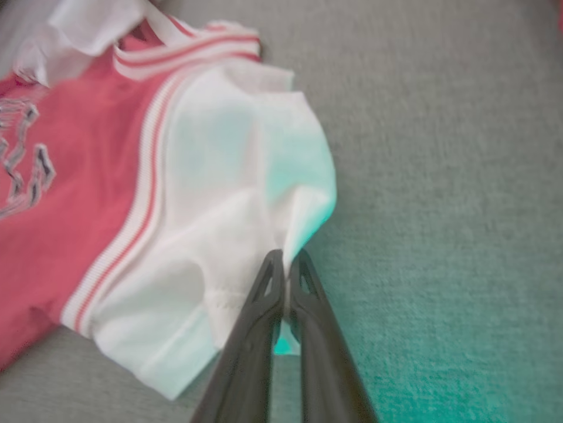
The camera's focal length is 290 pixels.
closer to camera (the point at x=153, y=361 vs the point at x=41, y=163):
point at x=153, y=361
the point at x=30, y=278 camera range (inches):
5.8
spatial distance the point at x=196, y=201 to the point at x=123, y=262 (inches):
1.7
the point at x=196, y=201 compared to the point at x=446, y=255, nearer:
point at x=446, y=255
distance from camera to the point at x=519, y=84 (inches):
4.5
